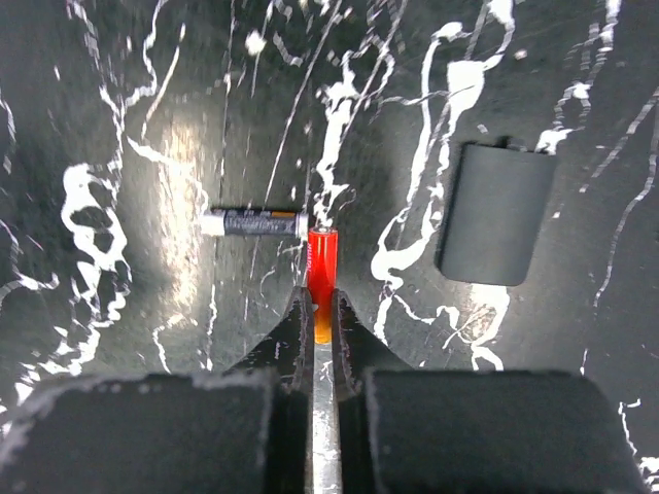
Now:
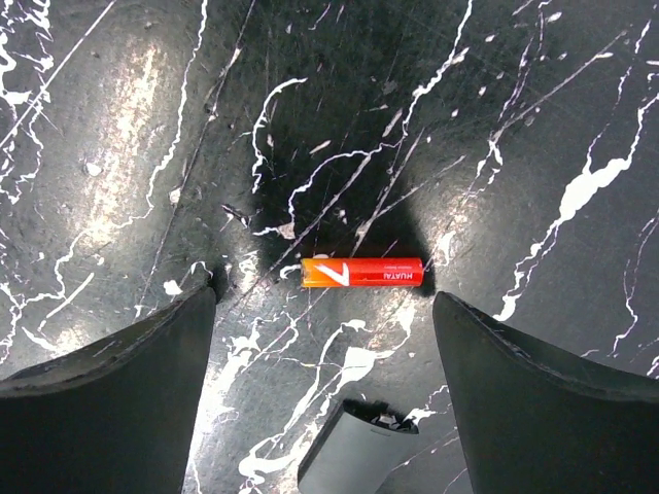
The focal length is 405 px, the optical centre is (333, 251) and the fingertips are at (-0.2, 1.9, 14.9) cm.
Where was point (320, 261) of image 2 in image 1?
out of view
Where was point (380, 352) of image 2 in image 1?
[486, 61]
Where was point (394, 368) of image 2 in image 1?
[507, 80]
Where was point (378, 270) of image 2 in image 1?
out of view
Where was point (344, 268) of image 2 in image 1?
out of view
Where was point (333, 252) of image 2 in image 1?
out of view
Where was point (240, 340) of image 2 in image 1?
[335, 88]
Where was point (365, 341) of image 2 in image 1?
[466, 50]
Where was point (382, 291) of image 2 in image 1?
out of view
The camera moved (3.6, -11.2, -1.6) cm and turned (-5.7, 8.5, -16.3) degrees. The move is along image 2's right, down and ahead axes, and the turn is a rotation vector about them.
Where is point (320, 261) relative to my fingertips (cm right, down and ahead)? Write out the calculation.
In image 1: out of view, so can't triangulate
Depth ≈ 14.1 cm
Right of the camera = (x − centre x) × depth / focal length = (320 − 333) × 14.1 / 405 = -0.5 cm
Down from the camera = (y − centre y) × depth / focal length = (261 − 251) × 14.1 / 405 = 0.3 cm
Offset = (right, down, depth) − fingertips = (-0.5, 0.3, 14.1) − (-0.2, 1.9, 14.9) = (-0.3, -1.6, -0.8) cm
Is that point where the fingertips would close? maybe
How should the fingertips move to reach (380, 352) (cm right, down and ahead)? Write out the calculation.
In image 1: (486, 61)
Lens distortion: small
Corrected for the turn = (486, 61) rotated by (5.7, -8.5, 16.3) degrees = (478, 65)
Disparity in y = 65 − 352 = -287 px
Pixels from centre = 65 − 251 = -186 px
Depth = (focal length × move down − pixels from centre × move ahead) / disparity = (405 × (-11.2) − (-186) × (-1.6)) / (-287) = (-4536 − 297.6) / (-287) = -4833.6 / (-287) = 16.8 cm
Right of the camera = (x − centre x) × depth / focal length = (380 − 333) × 16.8 / 405 = 1.9 cm
Down from the camera = (y − centre y) × depth / focal length = (352 − 251) × 16.8 / 405 = 4.2 cm
Offset = (right, down, depth) − fingertips = (1.9, 4.2, 16.8) − (-0.2, 1.9, 14.9) = (2.1, 2.3, 1.9) cm
Is that point where the fingertips would close? no
